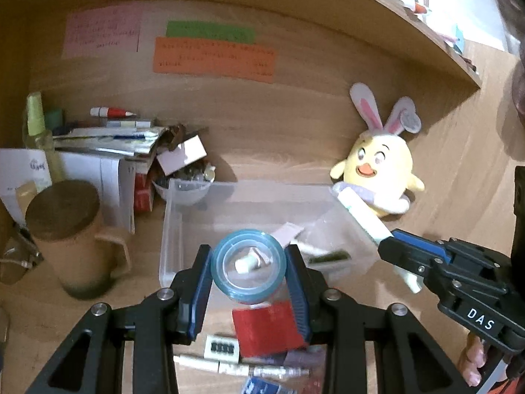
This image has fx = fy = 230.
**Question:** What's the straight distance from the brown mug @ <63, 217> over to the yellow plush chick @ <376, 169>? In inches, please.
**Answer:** 19

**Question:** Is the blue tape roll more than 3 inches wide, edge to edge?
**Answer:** No.

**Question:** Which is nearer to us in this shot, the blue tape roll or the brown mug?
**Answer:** blue tape roll

